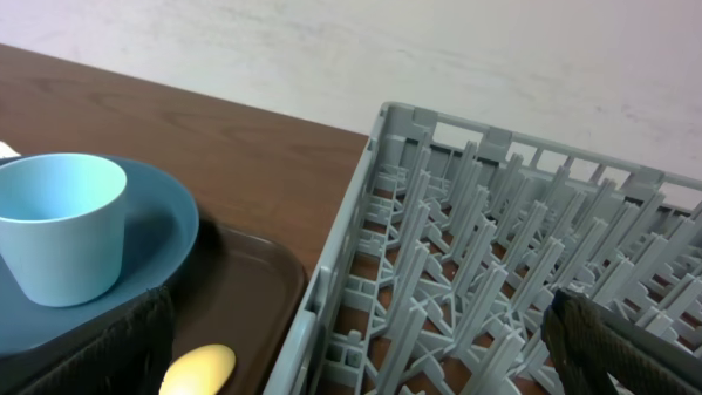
For the fingers to line up with the blue plate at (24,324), the hand should shift 21 cm to the left.
The up/down offset of the blue plate from the tool axis, in the gripper's own frame, is 11 cm down.
The axial distance from the jaws to the blue plate is 11 cm.
